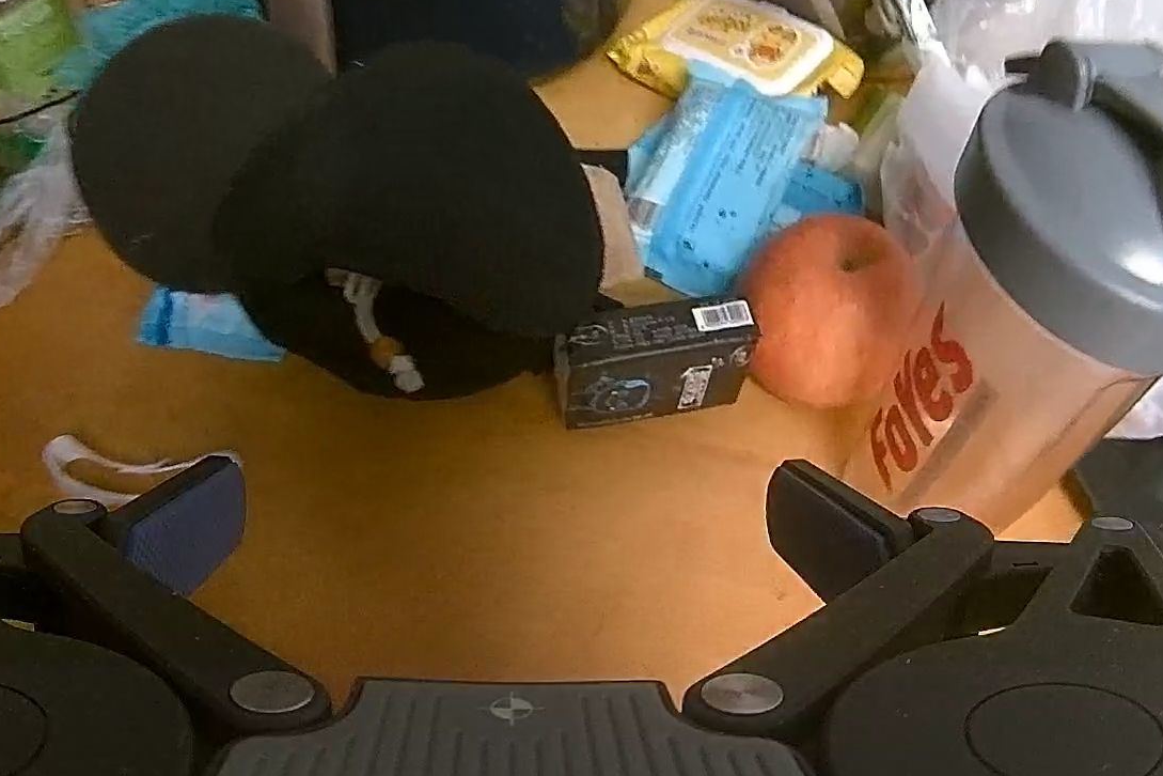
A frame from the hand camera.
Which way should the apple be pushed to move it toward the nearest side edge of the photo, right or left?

Right

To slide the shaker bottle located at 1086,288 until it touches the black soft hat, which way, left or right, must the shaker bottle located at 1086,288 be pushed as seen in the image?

Left

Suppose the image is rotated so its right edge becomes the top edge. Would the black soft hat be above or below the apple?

Below

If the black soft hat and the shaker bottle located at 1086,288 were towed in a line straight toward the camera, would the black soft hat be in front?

No

